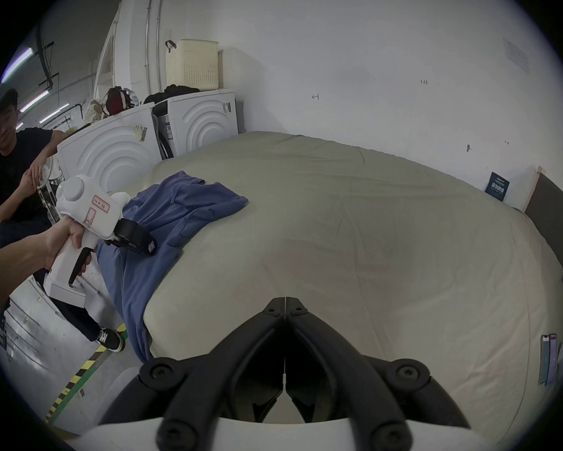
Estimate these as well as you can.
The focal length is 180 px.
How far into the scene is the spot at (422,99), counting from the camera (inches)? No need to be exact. Roughly 24 in.
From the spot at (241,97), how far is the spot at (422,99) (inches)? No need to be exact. Roughly 52 in.
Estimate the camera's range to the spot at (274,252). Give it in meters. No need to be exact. Roughly 0.31 m.
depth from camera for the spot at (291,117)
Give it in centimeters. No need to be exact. Roughly 111 cm.
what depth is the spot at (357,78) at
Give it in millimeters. Roughly 741 mm.
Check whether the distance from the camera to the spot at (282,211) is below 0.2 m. No.
